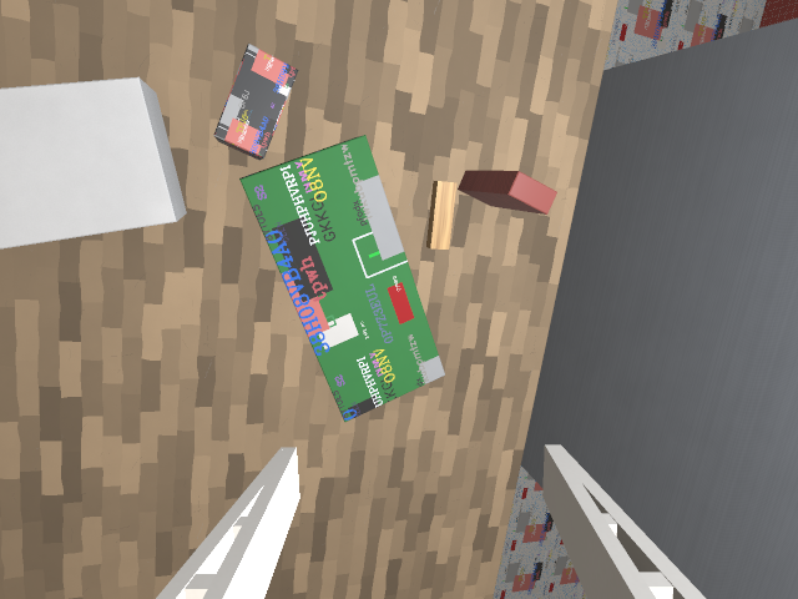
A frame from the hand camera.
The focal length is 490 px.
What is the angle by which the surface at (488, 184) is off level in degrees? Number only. 90
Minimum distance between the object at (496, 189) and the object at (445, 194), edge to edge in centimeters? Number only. 0.6
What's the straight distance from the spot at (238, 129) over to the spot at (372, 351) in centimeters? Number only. 21.9
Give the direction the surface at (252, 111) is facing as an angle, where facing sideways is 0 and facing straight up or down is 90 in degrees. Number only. 90
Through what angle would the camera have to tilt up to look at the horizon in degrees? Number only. 67
